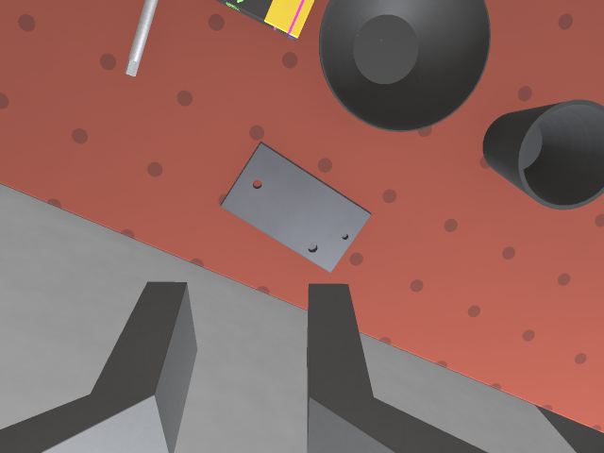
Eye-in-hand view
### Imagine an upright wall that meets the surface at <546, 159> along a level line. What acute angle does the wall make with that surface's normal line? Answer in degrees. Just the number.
82

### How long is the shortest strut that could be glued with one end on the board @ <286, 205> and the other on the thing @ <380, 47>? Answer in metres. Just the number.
0.06

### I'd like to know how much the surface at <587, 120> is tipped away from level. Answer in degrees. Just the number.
82

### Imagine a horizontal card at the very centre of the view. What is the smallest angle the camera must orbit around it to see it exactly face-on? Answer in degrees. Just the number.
16

